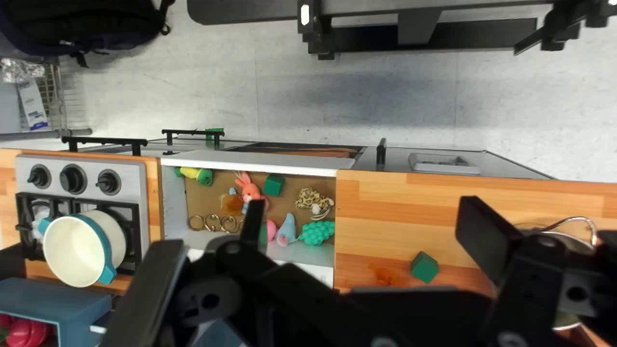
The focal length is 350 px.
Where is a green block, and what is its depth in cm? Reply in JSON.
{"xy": [425, 266], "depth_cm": 50.3}
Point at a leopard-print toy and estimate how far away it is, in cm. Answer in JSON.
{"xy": [314, 201], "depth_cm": 65.0}
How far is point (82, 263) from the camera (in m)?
0.654
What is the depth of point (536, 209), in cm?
47.8
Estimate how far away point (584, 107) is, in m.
0.927
